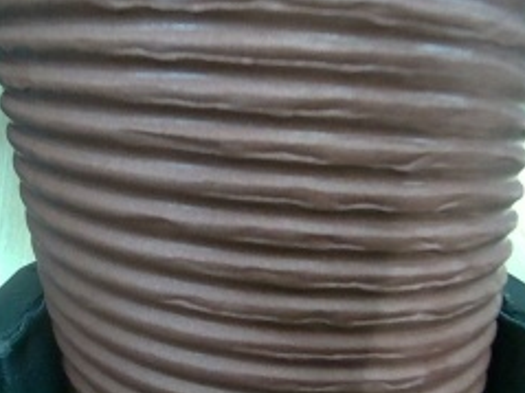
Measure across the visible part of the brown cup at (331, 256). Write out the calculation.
Physical size ≈ 6.3 cm
Opposite edges: (38, 256), (506, 256)
Size in the image = 506 − 38 = 468 px
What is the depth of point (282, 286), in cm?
5.3
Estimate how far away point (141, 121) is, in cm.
5.1
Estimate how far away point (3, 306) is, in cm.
7.5
